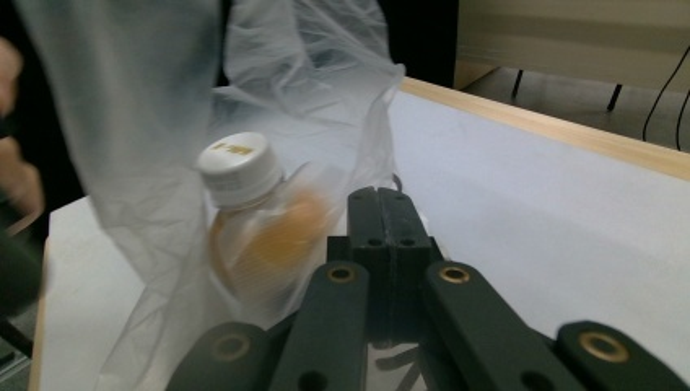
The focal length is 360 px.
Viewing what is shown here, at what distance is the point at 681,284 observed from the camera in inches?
9.05

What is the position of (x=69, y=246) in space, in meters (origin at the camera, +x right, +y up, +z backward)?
(-0.323, -0.061, -0.412)

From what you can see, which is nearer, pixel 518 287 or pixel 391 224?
pixel 391 224

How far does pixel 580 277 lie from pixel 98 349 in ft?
1.241

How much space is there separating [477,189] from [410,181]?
0.067 metres

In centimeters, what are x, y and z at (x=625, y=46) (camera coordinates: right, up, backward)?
(94.2, 49.8, -117.6)

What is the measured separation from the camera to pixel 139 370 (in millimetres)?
262

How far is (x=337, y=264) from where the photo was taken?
0.075 meters

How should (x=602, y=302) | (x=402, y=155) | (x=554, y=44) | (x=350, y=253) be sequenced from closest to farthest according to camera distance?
(x=350, y=253) → (x=602, y=302) → (x=402, y=155) → (x=554, y=44)

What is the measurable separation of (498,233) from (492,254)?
0.079 ft

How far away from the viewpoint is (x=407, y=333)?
8.1cm

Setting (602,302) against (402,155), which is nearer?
(602,302)

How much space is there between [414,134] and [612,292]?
0.871 feet

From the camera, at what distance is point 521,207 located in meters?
0.310

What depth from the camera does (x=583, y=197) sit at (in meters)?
0.303

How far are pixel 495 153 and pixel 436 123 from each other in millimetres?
99

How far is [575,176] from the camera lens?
0.325 metres

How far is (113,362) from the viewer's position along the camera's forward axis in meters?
0.273

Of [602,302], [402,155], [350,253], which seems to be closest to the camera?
[350,253]

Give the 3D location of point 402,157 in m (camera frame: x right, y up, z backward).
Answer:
(0.067, 0.044, -0.408)

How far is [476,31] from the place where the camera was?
153.5 cm

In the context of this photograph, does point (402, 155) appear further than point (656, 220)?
Yes

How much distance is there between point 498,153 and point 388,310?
1.117 ft
